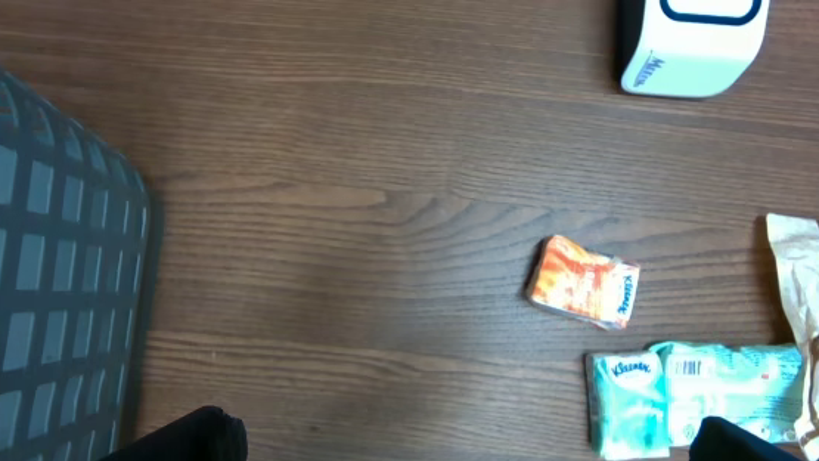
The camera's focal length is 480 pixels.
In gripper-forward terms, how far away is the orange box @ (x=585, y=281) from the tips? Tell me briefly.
Something like 23.9 centimeters.
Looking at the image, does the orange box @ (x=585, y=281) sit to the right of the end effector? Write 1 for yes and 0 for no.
1
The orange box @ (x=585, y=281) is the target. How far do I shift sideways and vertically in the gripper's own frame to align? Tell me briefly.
Shift 8.8 centimeters right and 9.1 centimeters down.
